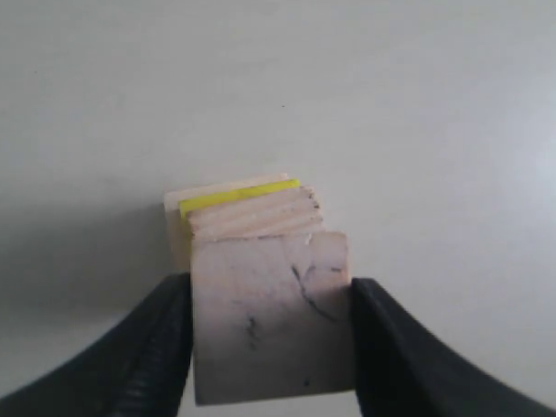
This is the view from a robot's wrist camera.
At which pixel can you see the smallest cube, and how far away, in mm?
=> (272, 325), 108 mm
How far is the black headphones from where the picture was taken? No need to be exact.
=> not in view
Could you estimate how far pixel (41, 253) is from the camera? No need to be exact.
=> 322 mm
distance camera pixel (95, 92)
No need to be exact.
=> 335 mm
